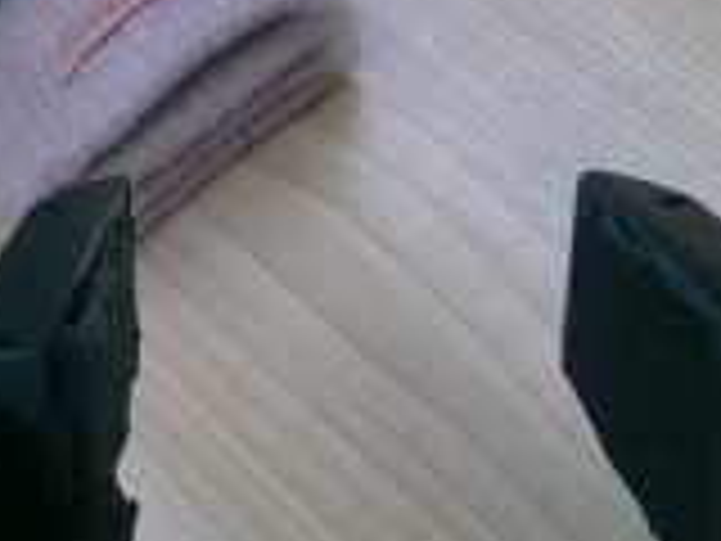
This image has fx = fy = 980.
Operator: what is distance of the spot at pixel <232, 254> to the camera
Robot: Around 203mm
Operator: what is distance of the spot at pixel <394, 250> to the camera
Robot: Around 203mm
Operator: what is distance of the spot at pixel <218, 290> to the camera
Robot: Around 201mm
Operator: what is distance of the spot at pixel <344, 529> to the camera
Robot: Around 186mm
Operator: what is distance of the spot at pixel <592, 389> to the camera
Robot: Around 101mm
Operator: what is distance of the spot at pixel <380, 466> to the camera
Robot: Around 190mm
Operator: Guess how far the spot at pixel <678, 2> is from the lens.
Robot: Around 219mm
